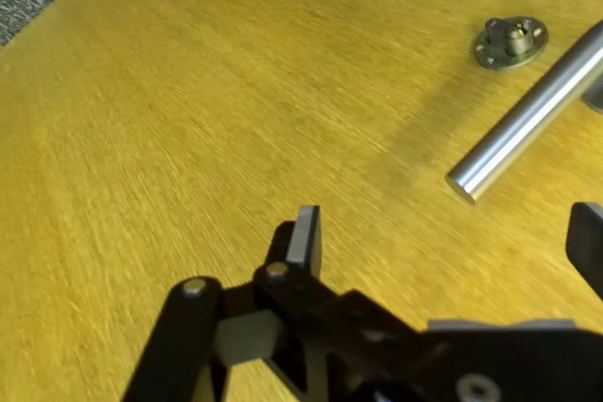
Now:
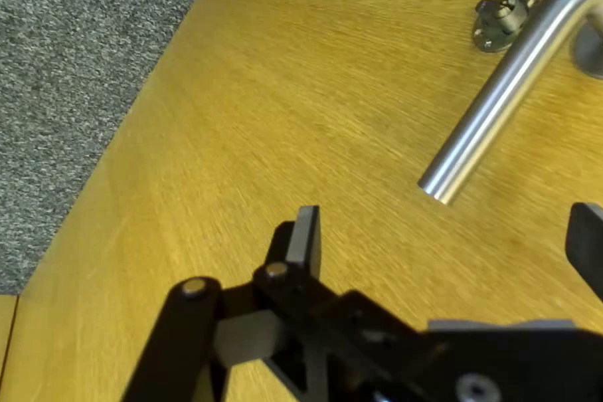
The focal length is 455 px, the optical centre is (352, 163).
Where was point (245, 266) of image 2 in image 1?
[172, 240]
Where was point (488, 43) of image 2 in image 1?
[490, 60]
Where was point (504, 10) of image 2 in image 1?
[516, 32]
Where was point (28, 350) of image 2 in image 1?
out of view
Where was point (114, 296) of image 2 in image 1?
out of view
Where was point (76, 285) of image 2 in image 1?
out of view
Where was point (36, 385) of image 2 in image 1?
out of view
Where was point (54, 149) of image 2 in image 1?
out of view
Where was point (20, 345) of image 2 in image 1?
out of view
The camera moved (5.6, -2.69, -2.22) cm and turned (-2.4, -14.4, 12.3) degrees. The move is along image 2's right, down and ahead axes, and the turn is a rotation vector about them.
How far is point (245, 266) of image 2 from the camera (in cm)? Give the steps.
Same point in image 1: (172, 240)
Lens distortion: small
Without the rotation = (172, 240) rotated by (2.4, 14.4, -12.3) degrees = (311, 239)
Shift in x = 311 - 245 = 66 px
Pixels from centre = 311 - 352 = -41 px
Depth = (focal length * move right - pixels from centre * move ahead) / shift = (455 * 5.6 - (-41) * (-2.22)) / 66 = (2548 - 91.02) / 66 = 2456.98 / 66 = 37.2 cm
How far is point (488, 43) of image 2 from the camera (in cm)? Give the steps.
Same point in image 1: (490, 60)
Lens distortion: small
Without the rotation = (490, 60) rotated by (2.4, 14.4, -12.3) degrees = (598, -17)
Shift in x = 598 - 488 = 110 px
Pixels from centre = 598 - 352 = 246 px
Depth = (focal length * move right - pixels from centre * move ahead) / shift = (455 * 5.6 - 246 * (-2.22)) / 110 = (2548 - (-546.12)) / 110 = 3094.12 / 110 = 28.1 cm
